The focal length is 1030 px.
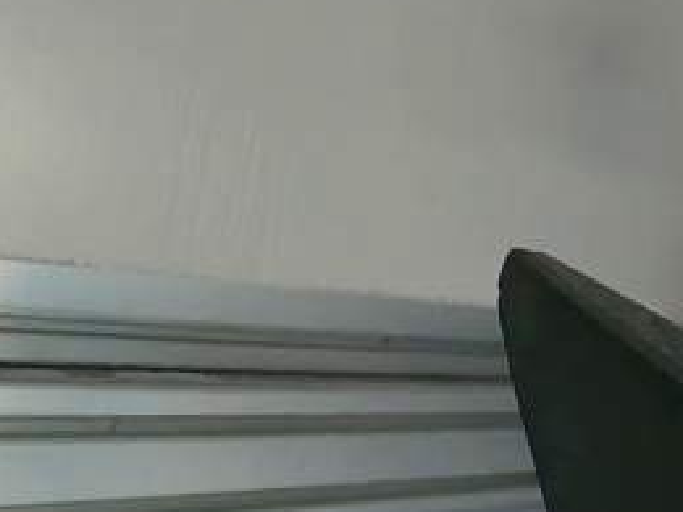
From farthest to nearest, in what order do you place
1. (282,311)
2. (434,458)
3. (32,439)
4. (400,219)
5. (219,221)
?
(434,458)
(400,219)
(282,311)
(219,221)
(32,439)

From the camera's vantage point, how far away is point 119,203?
1.145ft

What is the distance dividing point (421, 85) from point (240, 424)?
0.164 m

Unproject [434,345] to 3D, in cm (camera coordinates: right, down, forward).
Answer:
(4.0, 4.2, 48.7)

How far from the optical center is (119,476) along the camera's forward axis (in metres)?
0.367

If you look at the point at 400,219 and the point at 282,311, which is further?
the point at 400,219

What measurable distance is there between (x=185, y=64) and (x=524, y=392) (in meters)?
0.244

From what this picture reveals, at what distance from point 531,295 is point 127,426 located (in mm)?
256

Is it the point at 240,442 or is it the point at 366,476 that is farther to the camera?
the point at 366,476

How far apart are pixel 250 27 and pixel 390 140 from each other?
0.090 meters

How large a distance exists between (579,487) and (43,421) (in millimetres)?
256

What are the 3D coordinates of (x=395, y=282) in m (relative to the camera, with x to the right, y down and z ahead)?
(0.021, 0.013, 0.456)

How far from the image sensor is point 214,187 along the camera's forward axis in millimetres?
377

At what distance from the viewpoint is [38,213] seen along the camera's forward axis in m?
0.327

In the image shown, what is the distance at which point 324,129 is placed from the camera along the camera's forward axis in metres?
0.411

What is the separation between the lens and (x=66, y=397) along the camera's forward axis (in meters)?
0.346

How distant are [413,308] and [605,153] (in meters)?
0.159

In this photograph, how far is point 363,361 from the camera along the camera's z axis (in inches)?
17.86

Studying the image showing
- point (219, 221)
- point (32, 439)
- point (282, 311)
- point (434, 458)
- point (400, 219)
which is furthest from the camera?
point (434, 458)

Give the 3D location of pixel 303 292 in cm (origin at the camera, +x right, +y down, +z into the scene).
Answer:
(-1.8, 1.6, 42.0)

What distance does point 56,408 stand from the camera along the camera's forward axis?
34.3 centimetres

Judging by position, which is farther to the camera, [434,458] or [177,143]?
[434,458]

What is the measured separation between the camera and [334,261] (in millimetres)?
428
